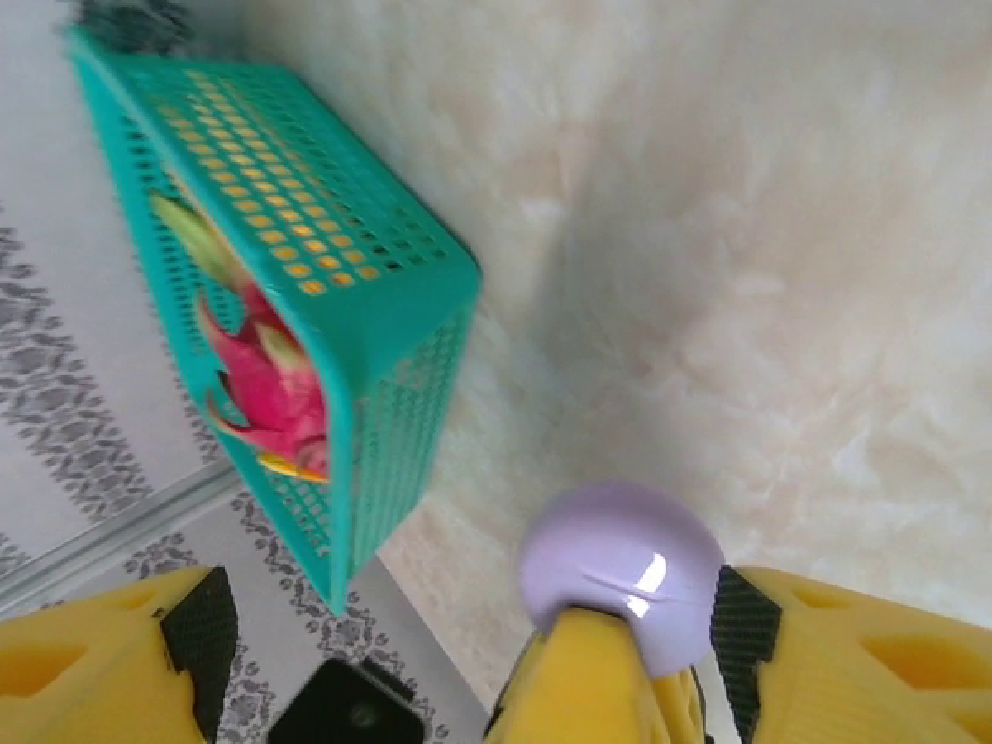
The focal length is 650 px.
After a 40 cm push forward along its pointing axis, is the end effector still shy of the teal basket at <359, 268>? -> No
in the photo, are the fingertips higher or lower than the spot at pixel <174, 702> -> The fingertips are higher in the photo.
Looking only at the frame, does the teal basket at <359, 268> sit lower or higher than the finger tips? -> In the frame, the teal basket at <359, 268> appears higher than the finger tips.
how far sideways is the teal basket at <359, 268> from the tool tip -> 4.7 cm left or so.
